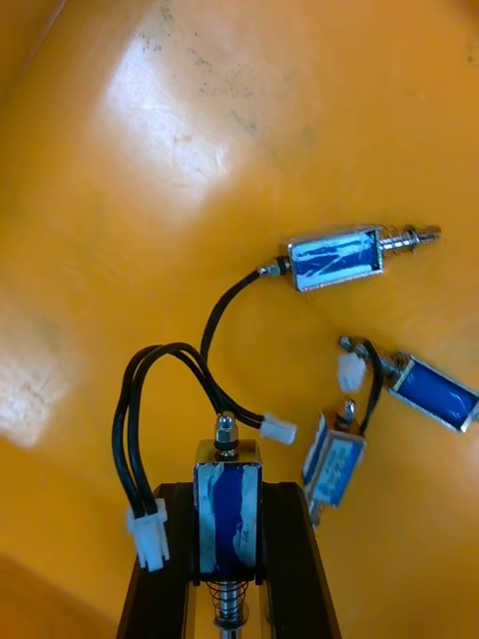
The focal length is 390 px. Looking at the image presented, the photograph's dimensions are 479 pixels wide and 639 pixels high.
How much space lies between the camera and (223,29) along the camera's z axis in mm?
121

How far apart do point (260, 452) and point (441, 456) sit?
7.3 centimetres

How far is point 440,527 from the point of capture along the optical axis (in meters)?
0.163

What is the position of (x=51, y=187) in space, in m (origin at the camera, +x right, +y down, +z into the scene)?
(-0.060, -0.041, 0.131)

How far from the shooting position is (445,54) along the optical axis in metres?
0.123

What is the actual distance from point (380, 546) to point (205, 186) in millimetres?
164

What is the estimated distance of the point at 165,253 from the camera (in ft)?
0.449

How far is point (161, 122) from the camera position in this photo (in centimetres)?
12.7

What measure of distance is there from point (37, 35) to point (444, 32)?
0.414 feet

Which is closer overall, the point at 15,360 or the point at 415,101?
the point at 415,101

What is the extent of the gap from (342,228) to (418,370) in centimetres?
5.6

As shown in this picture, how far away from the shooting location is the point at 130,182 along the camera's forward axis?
0.131 metres

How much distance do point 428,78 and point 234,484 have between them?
0.443 feet

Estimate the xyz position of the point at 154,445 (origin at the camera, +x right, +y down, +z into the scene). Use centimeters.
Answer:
(-3.0, 5.4, 15.5)

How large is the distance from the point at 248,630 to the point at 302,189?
0.625 ft

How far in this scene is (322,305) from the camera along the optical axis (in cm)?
14.1

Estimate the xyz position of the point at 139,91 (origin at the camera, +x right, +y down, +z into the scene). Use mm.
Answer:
(-29, -70, 125)

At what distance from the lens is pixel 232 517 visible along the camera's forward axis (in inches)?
3.54

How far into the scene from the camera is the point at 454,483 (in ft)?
0.521
